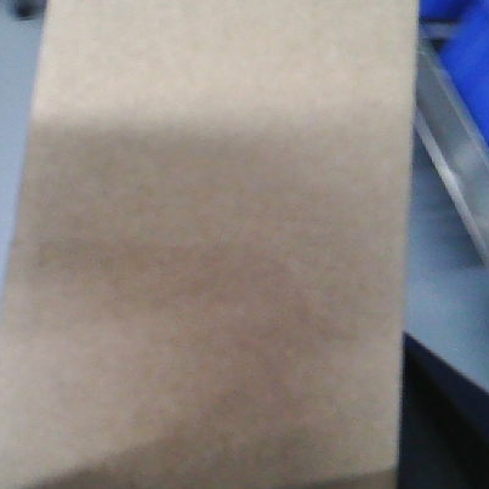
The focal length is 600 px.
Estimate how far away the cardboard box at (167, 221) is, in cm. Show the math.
Actual size ≈ 5.5 cm
Endpoints: (17, 215), (404, 232)
Apparent size = √((404 − 17)² + (232 − 215)²) = 387 px
Depth = focal length × actual size ÷ apparent size = 600 × 5.5 ÷ 387 = 8.5 cm
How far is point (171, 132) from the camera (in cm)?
8.9
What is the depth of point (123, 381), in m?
0.082
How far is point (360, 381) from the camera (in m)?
0.082
